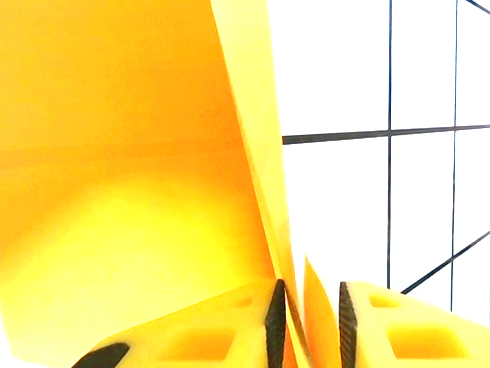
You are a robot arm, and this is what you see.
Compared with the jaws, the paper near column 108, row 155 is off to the left.
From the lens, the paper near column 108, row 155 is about 115 millimeters away.
